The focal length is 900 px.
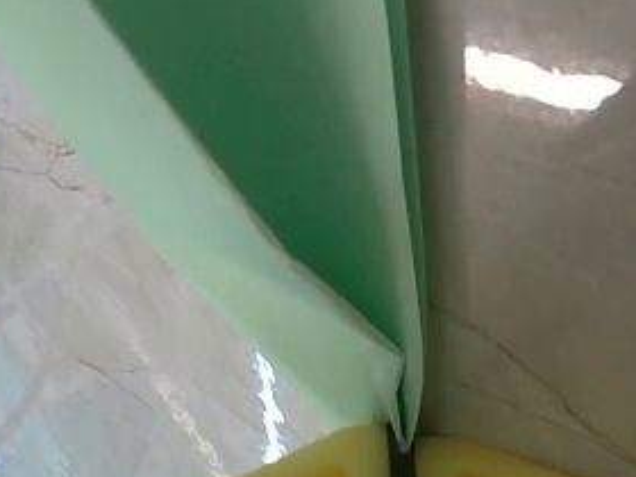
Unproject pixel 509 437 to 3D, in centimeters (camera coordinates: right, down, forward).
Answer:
(1.8, 1.8, 8.3)

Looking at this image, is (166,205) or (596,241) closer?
(596,241)

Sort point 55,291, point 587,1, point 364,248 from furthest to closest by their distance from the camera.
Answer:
point 55,291
point 364,248
point 587,1

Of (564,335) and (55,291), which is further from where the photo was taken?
(55,291)

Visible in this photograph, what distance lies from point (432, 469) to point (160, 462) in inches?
2.83

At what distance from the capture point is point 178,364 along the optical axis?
0.401 feet

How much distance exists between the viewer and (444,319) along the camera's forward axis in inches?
3.20

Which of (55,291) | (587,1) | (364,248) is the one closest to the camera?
(587,1)

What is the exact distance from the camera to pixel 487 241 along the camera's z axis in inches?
2.86

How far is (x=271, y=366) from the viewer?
0.106m

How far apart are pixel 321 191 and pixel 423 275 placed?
12 millimetres

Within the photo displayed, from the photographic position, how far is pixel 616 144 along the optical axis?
0.060m

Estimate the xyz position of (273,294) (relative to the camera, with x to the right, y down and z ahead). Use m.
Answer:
(-0.004, 0.005, 0.088)

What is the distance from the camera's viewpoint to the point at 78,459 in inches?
6.60

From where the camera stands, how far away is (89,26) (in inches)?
3.20

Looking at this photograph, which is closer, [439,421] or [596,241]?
[596,241]

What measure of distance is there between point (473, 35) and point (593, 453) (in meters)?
0.038

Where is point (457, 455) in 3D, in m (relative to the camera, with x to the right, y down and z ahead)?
(0.013, 0.020, 0.083)

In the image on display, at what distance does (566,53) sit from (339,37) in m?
0.019

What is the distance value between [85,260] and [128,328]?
0.011 m

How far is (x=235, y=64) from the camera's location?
0.255 ft

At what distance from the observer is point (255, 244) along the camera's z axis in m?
0.085

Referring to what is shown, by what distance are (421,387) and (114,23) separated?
0.043 metres
